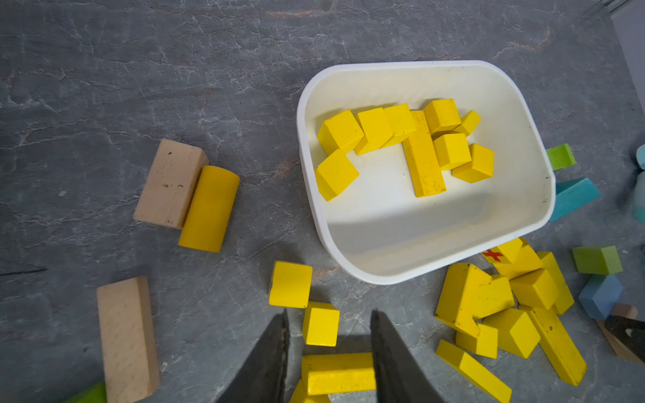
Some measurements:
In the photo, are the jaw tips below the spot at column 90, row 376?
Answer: No
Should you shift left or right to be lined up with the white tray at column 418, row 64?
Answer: Right
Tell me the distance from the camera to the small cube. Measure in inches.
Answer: 7.0 inches
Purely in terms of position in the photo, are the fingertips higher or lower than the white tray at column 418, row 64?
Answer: Lower
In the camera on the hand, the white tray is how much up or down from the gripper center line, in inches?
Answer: 3.8 inches up
